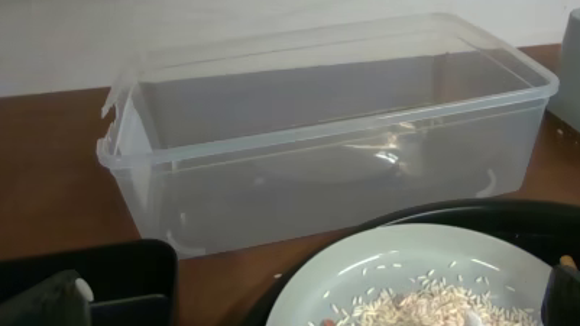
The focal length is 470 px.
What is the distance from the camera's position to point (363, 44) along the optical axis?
452 mm

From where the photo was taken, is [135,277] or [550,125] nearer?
[135,277]

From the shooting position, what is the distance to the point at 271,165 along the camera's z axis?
325 mm

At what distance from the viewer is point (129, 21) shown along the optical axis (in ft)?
1.860

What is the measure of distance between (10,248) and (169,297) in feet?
0.538

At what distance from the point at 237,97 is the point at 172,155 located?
0.180 meters

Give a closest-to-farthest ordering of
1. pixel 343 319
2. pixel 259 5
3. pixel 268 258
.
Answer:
pixel 343 319, pixel 268 258, pixel 259 5

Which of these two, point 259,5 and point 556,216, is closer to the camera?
point 556,216

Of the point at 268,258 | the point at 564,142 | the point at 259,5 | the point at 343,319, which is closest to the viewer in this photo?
the point at 343,319

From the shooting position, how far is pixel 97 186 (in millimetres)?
433

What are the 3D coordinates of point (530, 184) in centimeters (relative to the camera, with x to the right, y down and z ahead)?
(20.0, 1.8, 37.9)

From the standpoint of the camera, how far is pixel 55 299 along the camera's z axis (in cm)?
8.9

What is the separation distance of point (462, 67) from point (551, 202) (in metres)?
0.152

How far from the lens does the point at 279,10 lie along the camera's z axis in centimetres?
57.3

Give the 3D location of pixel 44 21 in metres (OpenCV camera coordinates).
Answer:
(-0.290, -0.168, 0.560)

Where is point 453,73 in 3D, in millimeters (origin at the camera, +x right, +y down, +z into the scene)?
(165, -90, 458)

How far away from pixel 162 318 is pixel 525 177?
0.303 metres

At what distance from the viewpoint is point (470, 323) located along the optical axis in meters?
0.256

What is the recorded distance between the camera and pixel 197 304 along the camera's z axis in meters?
0.313

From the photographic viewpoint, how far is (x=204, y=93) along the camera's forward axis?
0.453 meters

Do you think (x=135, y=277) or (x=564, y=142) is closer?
(x=135, y=277)

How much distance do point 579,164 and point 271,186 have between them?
0.273 m

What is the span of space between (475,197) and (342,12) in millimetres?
312
